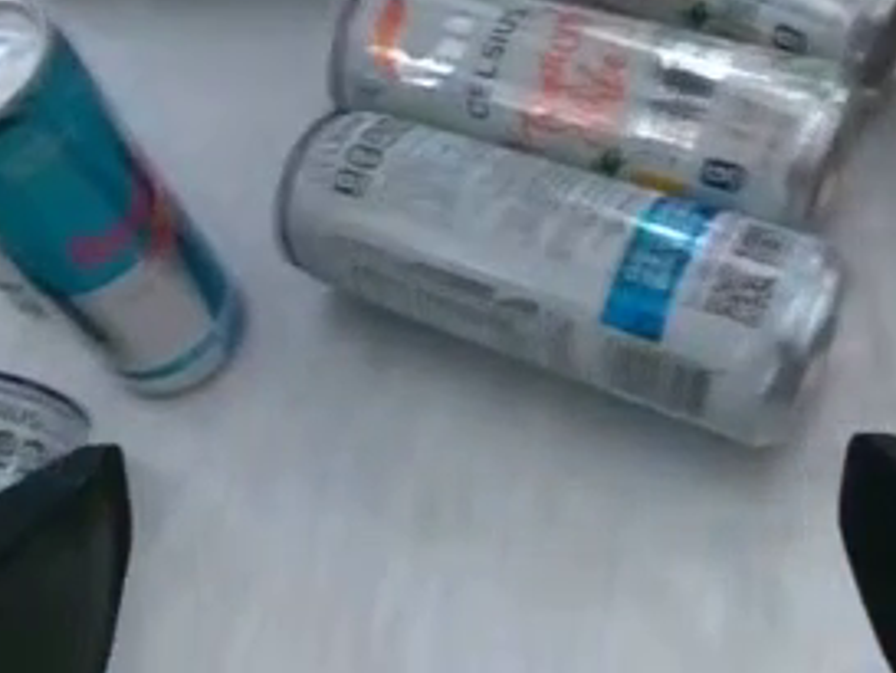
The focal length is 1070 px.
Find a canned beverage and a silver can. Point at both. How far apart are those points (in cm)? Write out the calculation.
Canned beverage: pixel (684, 113), depth ≈ 29.7 cm
Silver can: pixel (661, 297), depth ≈ 26.8 cm
Gap across the image ≈ 5.4 cm
Depth gap = 29.7 − 26.8 = 2.9 cm
Straight-line distance = √(gap across the image² + depth gap²) = √(5.4² + 2.9²) = 6.1 cm
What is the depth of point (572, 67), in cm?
31.2
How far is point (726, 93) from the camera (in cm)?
29.3
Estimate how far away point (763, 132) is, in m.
0.29
